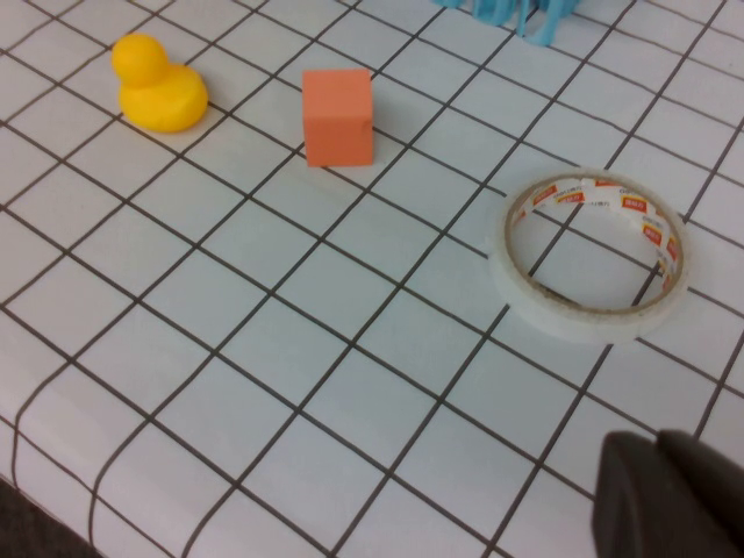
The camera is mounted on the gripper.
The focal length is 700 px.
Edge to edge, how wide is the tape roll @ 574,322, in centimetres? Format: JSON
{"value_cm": 9.1}
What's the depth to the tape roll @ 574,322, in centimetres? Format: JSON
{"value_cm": 32.5}
